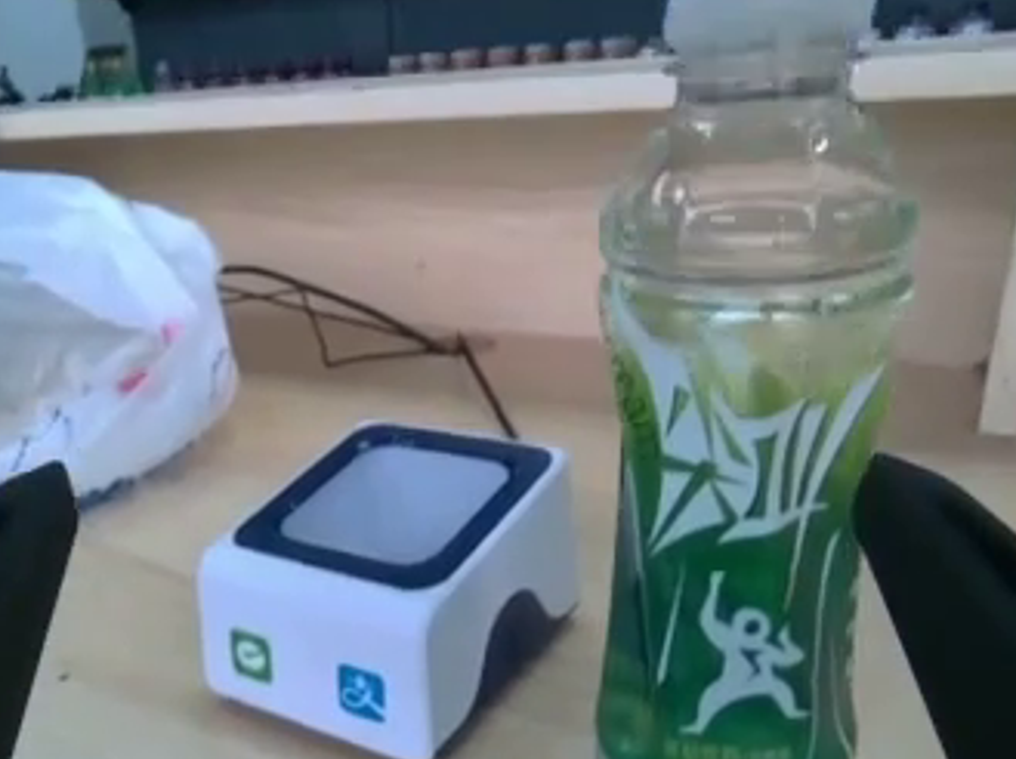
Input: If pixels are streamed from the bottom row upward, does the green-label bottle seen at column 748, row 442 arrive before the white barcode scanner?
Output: No.
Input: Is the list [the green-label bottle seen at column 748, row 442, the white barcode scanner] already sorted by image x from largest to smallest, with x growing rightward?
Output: Yes.
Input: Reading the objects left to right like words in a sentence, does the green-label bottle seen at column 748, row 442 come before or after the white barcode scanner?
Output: After.
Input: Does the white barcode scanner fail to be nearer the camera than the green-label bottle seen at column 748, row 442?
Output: Yes.
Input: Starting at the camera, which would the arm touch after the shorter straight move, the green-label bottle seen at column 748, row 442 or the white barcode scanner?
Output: The green-label bottle.
